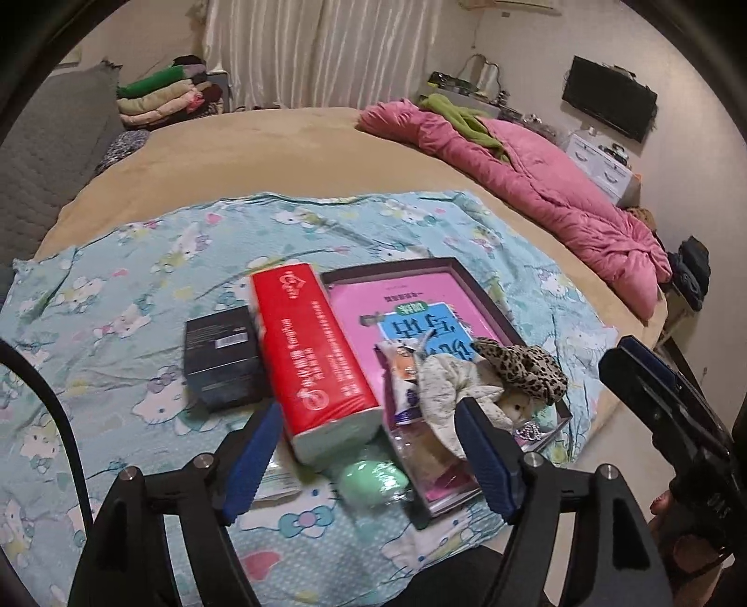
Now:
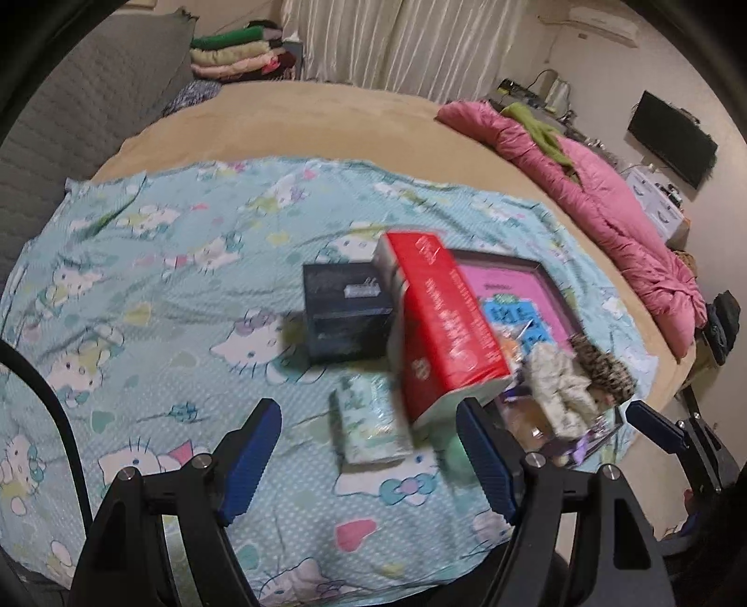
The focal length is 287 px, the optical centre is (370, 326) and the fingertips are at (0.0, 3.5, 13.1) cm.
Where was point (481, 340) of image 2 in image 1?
[338, 373]
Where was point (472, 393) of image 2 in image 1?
[333, 430]
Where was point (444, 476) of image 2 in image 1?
[342, 507]
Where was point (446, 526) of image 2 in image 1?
[352, 556]
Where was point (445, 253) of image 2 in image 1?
[312, 283]
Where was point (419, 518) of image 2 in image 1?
[320, 550]
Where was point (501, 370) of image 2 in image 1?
[364, 402]
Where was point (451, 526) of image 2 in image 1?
[357, 556]
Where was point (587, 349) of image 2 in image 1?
[493, 353]
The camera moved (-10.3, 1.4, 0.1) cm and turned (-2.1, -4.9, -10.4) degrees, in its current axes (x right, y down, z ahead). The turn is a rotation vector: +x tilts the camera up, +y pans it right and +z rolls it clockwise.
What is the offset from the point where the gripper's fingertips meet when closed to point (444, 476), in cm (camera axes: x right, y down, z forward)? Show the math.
Match in image 1: (342, 507)
Lens distortion: too large to triangulate
Depth by eye: about 23.2 cm
Right of the camera: about 6.8 cm
Down from the camera: about 13.7 cm
Offset = (right, down, depth) - fingertips = (6.8, 13.7, 23.2) - (0.0, 3.5, 13.1) = (6.8, 10.2, 10.1) cm
Would the fingertips close on that exact spot? no
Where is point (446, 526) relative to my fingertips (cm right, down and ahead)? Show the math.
Match in image 1: (352, 556)
Lens distortion: too large to triangulate
Depth by eye: about 20.4 cm
Right of the camera: about 6.8 cm
Down from the camera: about 17.9 cm
Offset = (right, down, depth) - fingertips = (6.8, 17.9, 20.4) - (0.0, 3.5, 13.1) = (6.8, 14.4, 7.3) cm
Would the fingertips close on that exact spot? no
